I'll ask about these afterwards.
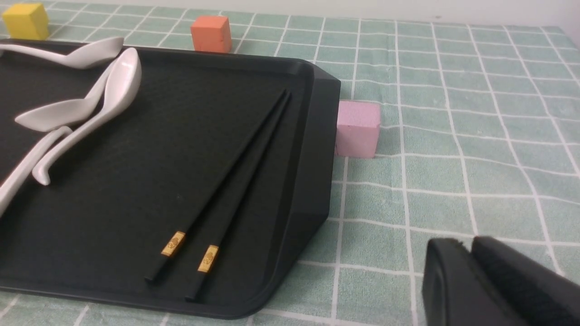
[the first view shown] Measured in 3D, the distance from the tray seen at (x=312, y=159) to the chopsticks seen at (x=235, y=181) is 0.061 m.
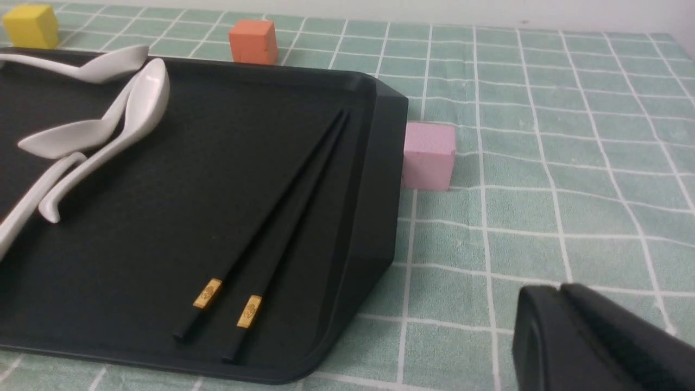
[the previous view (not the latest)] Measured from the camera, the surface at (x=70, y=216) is 0.285 m away.
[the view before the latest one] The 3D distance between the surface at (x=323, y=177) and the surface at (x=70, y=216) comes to 0.177 m.
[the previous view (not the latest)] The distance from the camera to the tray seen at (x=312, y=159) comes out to 0.293 m.
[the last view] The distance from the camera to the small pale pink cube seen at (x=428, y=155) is 0.313 m.
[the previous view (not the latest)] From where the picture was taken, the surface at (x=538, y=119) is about 0.369 m away.
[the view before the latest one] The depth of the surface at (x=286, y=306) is 0.237 m.
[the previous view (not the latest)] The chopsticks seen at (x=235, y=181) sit 0.307 m from the camera.
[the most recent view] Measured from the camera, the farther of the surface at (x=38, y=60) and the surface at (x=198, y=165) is the surface at (x=38, y=60).
